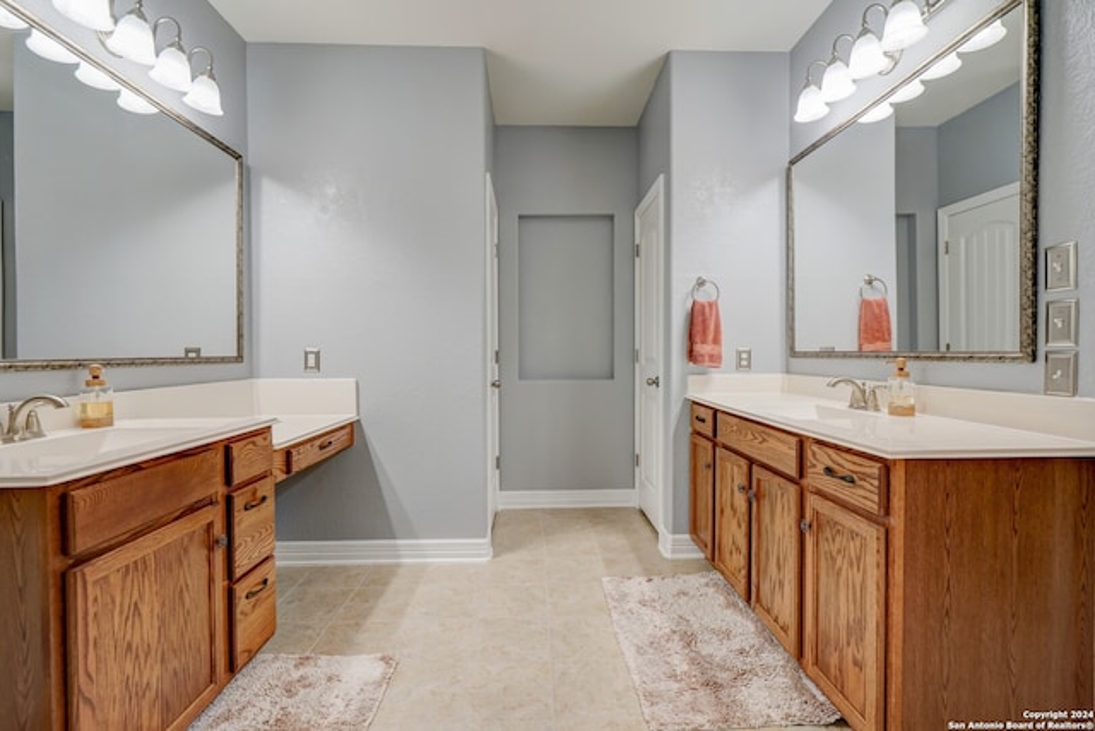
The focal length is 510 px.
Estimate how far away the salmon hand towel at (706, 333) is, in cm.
252.0
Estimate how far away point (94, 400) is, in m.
1.58
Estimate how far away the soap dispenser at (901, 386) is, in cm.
176.4
